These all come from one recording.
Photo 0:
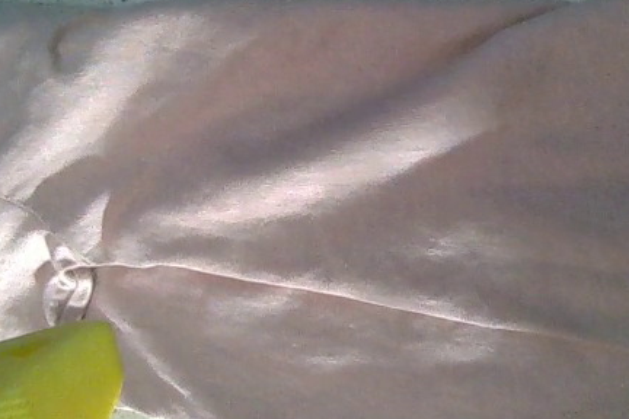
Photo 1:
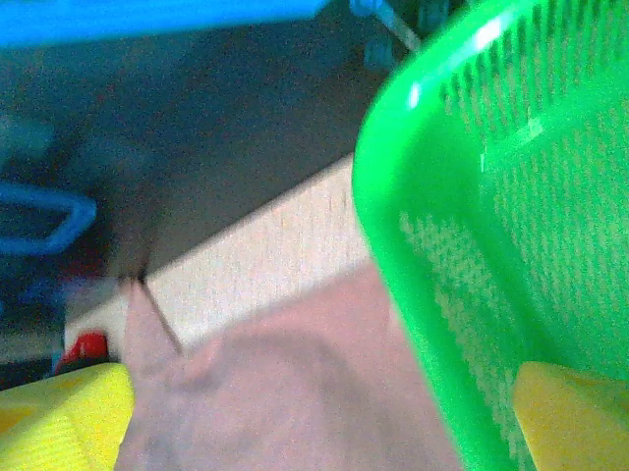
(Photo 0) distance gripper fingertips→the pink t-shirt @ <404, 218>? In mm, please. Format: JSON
{"result_mm": 119}

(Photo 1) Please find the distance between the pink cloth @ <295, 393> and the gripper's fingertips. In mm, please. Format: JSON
{"result_mm": 295}

